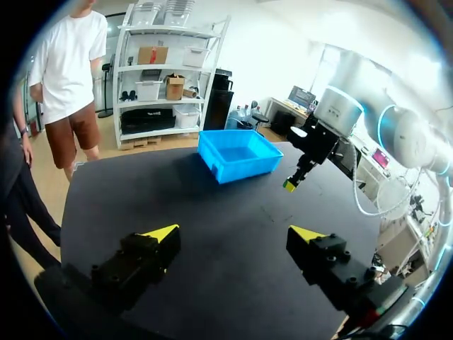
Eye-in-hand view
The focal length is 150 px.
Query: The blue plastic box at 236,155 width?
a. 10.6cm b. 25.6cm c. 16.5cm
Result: b
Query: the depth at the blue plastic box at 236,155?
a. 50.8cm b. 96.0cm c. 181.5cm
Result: a
